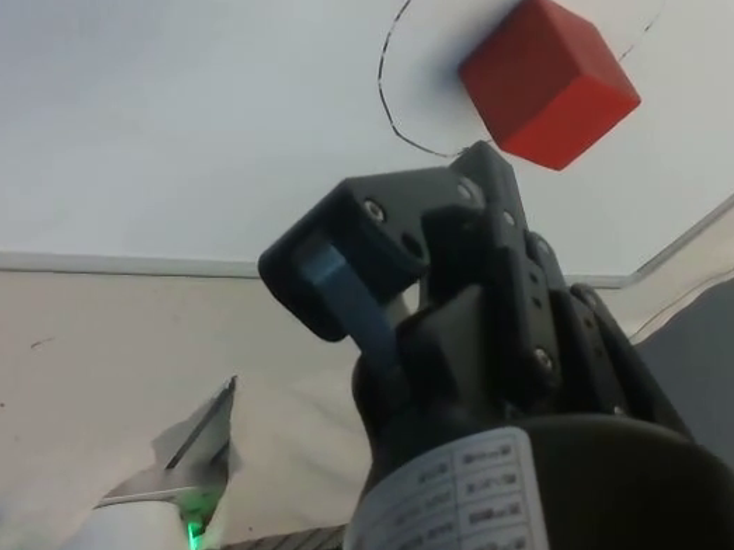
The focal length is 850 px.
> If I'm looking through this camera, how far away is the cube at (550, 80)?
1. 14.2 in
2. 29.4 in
1
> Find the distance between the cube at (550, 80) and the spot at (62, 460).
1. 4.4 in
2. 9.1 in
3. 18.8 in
3
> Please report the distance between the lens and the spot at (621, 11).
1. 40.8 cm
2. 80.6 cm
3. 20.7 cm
1
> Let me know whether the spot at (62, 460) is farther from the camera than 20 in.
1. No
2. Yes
2
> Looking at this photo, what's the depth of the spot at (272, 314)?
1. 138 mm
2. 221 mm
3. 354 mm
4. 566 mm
4
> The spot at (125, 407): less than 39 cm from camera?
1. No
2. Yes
1
